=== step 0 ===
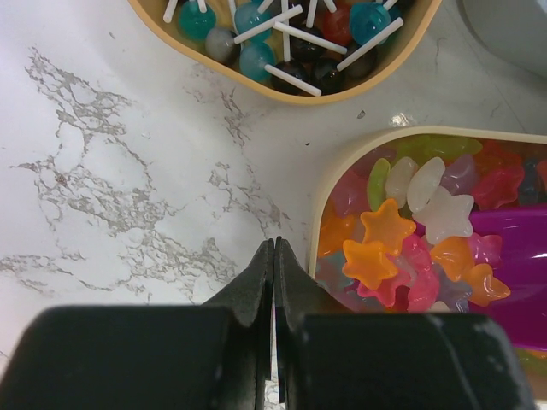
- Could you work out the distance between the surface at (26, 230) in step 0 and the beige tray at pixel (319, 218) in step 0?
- 5.8 in
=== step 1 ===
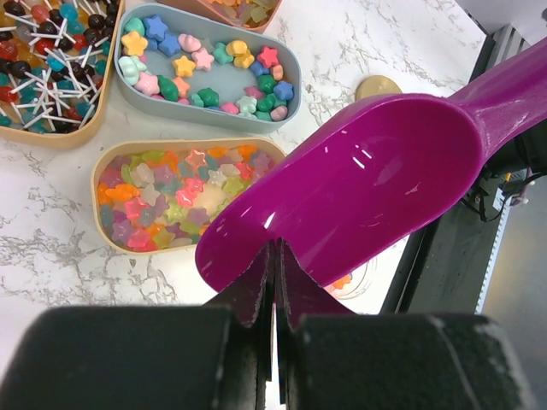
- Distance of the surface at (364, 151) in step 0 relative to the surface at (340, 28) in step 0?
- 1.9 in
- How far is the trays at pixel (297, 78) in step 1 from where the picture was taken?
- 15.1 in
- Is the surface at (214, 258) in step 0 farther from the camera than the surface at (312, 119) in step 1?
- no
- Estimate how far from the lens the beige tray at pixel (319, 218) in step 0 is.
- 5.6 in
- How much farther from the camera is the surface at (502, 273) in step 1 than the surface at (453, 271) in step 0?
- 15.7 in
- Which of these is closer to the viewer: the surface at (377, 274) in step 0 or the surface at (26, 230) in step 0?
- the surface at (377, 274) in step 0
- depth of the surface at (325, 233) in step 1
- 6.1 in
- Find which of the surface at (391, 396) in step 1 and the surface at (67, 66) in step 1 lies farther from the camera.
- the surface at (67, 66) in step 1
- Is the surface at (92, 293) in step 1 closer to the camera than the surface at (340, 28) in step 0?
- no
